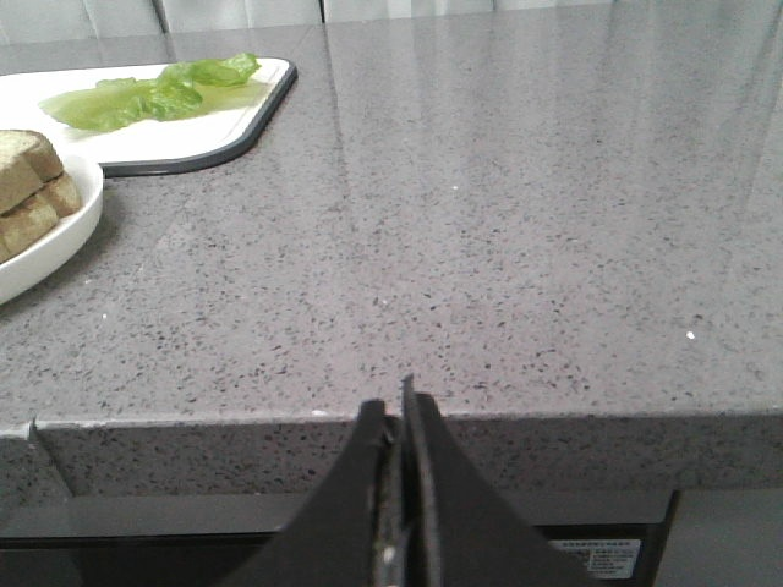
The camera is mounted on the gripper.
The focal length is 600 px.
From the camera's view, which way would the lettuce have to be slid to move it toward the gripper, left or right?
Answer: right
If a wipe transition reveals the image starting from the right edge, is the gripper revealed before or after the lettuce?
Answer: before
